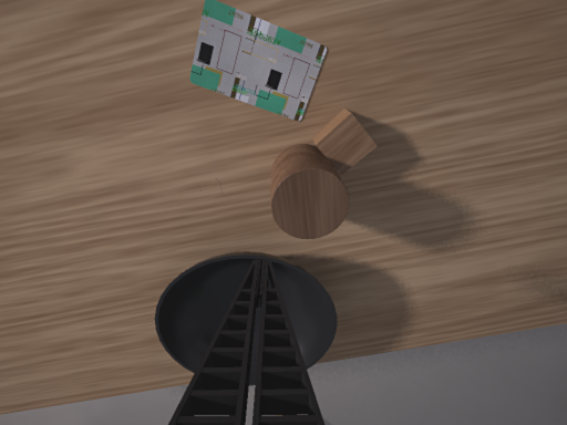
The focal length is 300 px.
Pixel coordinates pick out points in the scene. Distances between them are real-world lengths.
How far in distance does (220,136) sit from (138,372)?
306 millimetres

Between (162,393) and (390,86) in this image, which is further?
(162,393)

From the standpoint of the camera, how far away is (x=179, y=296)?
0.277 meters

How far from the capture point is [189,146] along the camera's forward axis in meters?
0.237

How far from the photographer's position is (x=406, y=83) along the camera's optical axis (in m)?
0.221

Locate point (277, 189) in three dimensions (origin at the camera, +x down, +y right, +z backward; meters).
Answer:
(-0.014, -0.004, -0.189)

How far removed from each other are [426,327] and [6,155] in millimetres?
433

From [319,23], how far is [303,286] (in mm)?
216

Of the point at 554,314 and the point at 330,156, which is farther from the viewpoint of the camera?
the point at 554,314

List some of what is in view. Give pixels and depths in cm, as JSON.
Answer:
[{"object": "bowl", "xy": [214, 292], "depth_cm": 30.0}, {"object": "block", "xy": [343, 141], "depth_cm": 21.6}, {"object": "cylinder", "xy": [307, 193], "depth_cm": 19.1}, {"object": "card", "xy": [255, 61], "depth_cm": 21.0}]

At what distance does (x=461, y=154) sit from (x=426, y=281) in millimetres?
135

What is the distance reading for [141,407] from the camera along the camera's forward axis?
1.851m

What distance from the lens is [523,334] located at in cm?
166.8

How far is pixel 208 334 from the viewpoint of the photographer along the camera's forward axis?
1.024 ft

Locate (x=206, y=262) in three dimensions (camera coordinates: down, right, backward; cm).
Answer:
(4.0, -6.1, -23.5)

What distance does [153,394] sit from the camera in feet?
5.892

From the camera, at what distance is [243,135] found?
0.234 m
